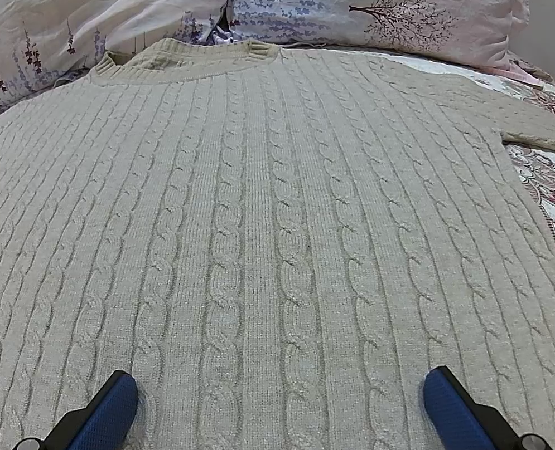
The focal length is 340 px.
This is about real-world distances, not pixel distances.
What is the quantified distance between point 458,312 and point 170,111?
0.775 feet

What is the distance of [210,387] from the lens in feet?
0.319

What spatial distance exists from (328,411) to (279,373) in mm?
20

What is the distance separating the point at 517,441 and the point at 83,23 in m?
0.487

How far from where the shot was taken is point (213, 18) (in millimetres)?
367

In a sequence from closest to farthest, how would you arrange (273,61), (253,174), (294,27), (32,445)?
(32,445)
(253,174)
(273,61)
(294,27)

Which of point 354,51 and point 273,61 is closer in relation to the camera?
point 273,61

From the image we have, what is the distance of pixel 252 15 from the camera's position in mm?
369

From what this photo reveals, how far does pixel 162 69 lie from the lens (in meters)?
0.333

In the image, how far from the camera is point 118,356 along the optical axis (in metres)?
0.105

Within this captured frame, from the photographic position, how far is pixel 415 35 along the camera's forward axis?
0.374m

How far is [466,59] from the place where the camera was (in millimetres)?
387

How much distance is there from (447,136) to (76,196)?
239 mm

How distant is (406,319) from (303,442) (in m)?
0.056

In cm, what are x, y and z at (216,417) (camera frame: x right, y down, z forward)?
(-1.9, 5.7, 9.0)

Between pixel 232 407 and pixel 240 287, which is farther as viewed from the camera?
pixel 240 287

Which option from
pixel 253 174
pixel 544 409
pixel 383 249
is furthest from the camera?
pixel 253 174

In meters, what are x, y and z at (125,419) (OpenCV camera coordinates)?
(-0.047, 0.057, 0.084)

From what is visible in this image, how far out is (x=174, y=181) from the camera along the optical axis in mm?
177

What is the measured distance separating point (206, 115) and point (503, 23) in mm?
447

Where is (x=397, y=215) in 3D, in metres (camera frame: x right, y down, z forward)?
(0.056, -0.006, 0.152)

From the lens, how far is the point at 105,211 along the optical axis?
0.163 meters

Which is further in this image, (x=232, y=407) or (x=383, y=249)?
(x=383, y=249)
